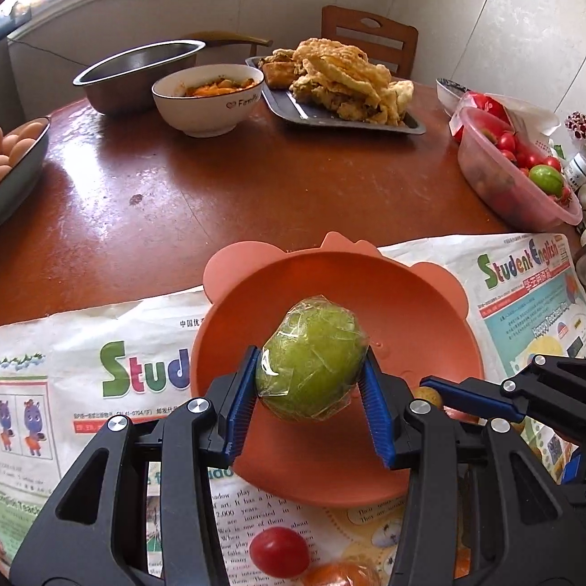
Which side edge, right or left, could the orange bear-eared bowl at (x=398, y=289) reach only after the longer sideways trip?
=> Left.
Would turning the camera to the right make the orange bear-eared bowl at (x=398, y=289) drift toward the edge of the frame?
=> No.
